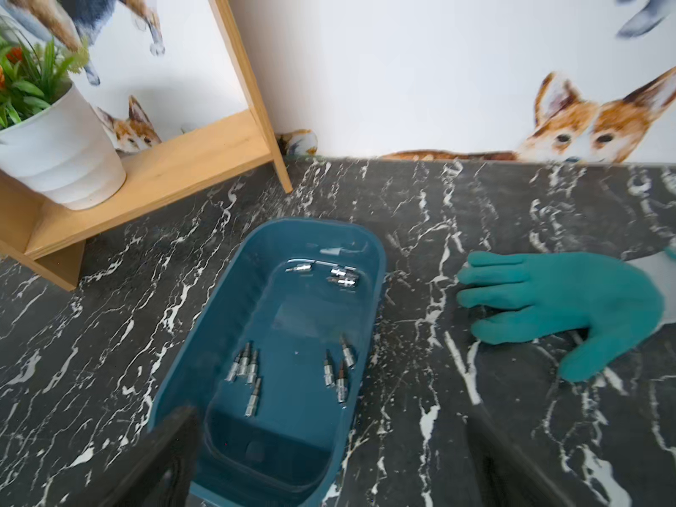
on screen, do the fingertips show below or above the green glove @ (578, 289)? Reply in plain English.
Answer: The fingertips appear below the green glove @ (578, 289) in the image.
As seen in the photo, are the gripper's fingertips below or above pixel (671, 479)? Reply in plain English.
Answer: The gripper's fingertips appear above pixel (671, 479) in the photo.
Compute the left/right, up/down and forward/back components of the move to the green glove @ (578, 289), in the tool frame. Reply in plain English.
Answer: Using the gripper's own axes, the move from the fingertips to the green glove @ (578, 289) is 23.7 centimetres right, 6.2 centimetres down and 17.3 centimetres forward.
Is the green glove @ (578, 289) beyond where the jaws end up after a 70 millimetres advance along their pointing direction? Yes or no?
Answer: Yes.
